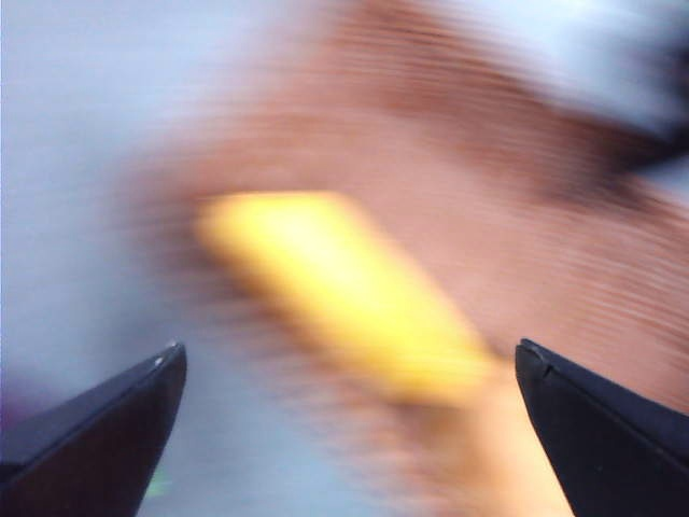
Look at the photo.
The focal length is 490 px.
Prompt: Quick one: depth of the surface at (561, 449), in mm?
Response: 109

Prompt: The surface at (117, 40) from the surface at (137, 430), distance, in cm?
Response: 42.6

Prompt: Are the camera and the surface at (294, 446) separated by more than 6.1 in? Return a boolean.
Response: true

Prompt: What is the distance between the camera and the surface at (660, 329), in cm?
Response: 31.4

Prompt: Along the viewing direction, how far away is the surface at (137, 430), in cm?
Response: 10.3

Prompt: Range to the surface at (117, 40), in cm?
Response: 42.7

